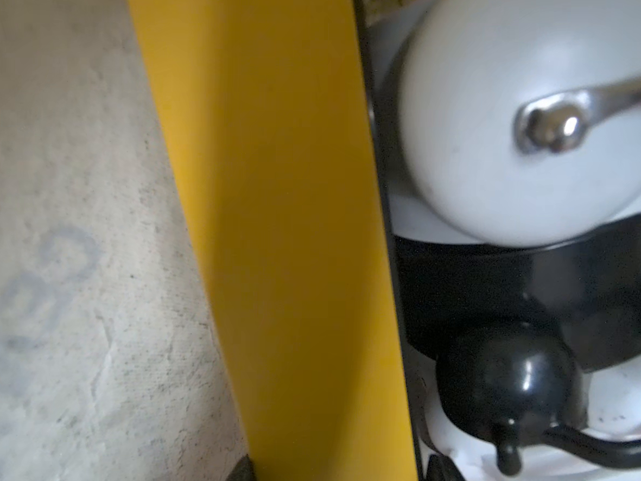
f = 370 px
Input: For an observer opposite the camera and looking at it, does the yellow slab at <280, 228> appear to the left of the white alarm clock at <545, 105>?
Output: no
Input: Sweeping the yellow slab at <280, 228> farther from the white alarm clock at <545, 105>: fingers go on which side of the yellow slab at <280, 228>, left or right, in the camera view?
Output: right
